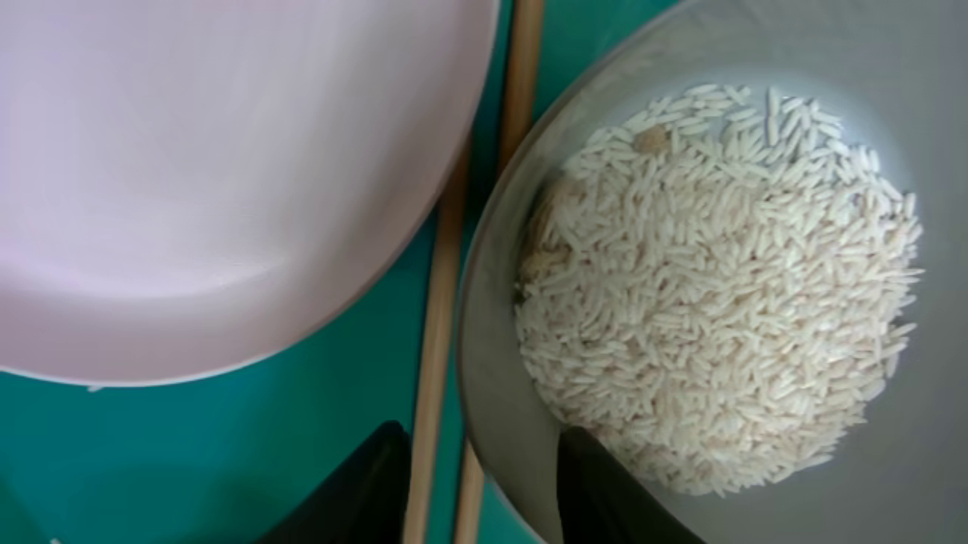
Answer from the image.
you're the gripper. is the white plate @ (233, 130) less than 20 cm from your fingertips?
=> yes
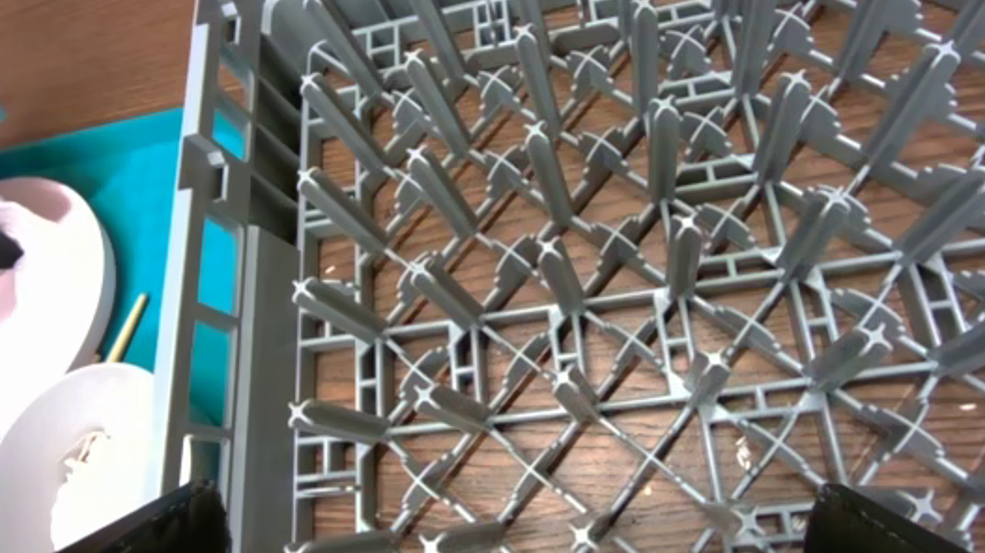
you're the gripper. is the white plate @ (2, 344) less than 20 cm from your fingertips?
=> no
